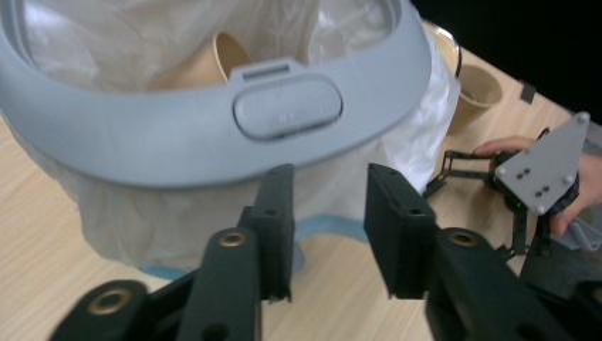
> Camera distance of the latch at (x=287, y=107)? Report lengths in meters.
0.115 m
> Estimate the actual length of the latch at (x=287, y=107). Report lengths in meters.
0.042 m
